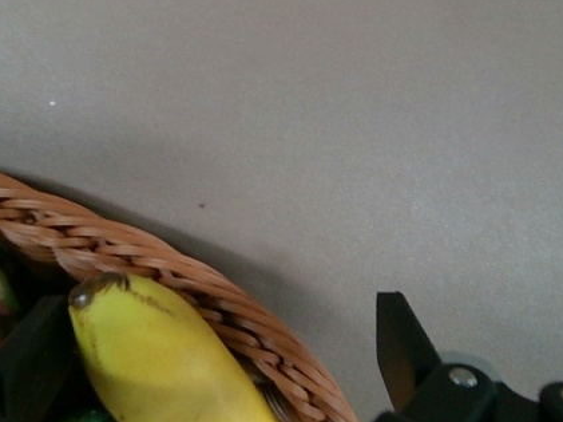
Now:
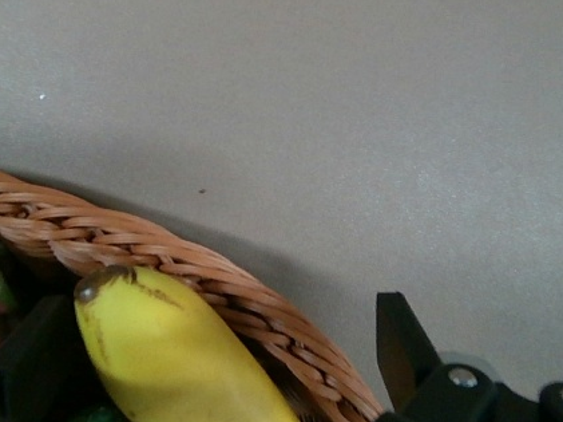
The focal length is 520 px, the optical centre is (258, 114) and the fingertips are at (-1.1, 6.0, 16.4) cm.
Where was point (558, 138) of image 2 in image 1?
[551, 176]
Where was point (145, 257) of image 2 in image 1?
[145, 270]
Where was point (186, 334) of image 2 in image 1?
[176, 340]
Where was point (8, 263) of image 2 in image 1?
[12, 265]
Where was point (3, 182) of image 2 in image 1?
[13, 189]
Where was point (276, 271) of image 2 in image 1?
[269, 288]
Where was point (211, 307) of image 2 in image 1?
[205, 320]
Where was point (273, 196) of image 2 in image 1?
[271, 214]
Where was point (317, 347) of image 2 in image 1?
[305, 367]
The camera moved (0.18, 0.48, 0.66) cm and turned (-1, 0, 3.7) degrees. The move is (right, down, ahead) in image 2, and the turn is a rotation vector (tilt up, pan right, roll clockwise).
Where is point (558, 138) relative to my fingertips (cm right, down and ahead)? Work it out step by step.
In image 1: (551, 176)
Lens distortion: small
With the camera's turn undone = (551, 176) rotated by (1, 0, -3.7) degrees = (554, 148)
Disparity in y = 148 - 138 = 10 px
Pixels from centre = 148 - 114 = 34 px
Depth = (focal length * move down - pixels from centre * move ahead) / disparity = (520 * 0.48 - 34 * 0.66) / 10 = (249.6 - 22.44) / 10 = 227.16 / 10 = 22.7 cm
Right of the camera ~ 13.2 cm
Down from the camera ~ 1.1 cm
Offset = (right, down, depth) - fingertips = (13.2, 1.1, 22.7) - (-1.1, 6.0, 16.4) = (14.3, -4.9, 6.3) cm
Between the fingers? no
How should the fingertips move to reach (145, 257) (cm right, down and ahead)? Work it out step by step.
In image 1: (145, 270)
Lens distortion: small
With the camera's turn undone = (145, 270) rotated by (1, 0, -3.7) degrees = (156, 267)
Disparity in x = 156 - 145 = 11 px
Pixels from centre = 156 - 258 = -102 px
Depth = (focal length * move right - pixels from centre * move ahead) / disparity = (520 * 0.18 - (-102) * 0.66) / 11 = (93.6 - (-67.32)) / 11 = 160.92 / 11 = 14.6 cm
Right of the camera = (x - centre x) * depth / focal length = (145 - 258) * 14.6 / 520 = -3.2 cm
Down from the camera = (y - centre y) * depth / focal length = (257 - 114) * 14.6 / 520 = 4.0 cm
Offset = (right, down, depth) - fingertips = (-3.2, 4.0, 14.6) - (-1.1, 6.0, 16.4) = (-2.1, -2.0, -1.8) cm
Between the fingers? no
